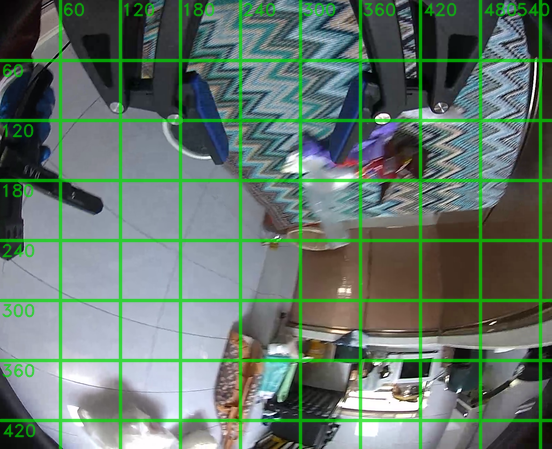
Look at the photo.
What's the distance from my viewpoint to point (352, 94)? 7.4 cm
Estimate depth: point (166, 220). 70.6 cm
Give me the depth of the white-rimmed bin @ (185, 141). 73.6 cm
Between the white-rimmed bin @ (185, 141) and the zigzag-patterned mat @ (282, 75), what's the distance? 62.4 cm
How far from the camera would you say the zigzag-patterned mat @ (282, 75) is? 24.2 cm
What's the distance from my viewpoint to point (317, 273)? 128.9 cm
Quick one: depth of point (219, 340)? 87.9 cm
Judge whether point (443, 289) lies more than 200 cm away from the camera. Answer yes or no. no
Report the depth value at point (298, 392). 116.3 cm
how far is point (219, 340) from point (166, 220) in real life 63.1 cm
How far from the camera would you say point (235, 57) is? 22.4 cm
